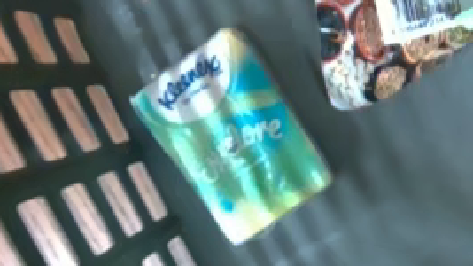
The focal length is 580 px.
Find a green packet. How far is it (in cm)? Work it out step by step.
Pixel: (215, 114)
Edge pixels: (181, 62), (286, 212)
Apparent size = √((286 - 181)² + (212 - 62)²) = 183 px
Real size ≈ 7.2 cm
Distance from the camera = focal length × real size / apparent size = 580 × 7.2 / 183 = 22.8 cm
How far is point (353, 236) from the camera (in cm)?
25.9
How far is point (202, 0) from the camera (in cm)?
24.4
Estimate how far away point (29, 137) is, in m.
0.185
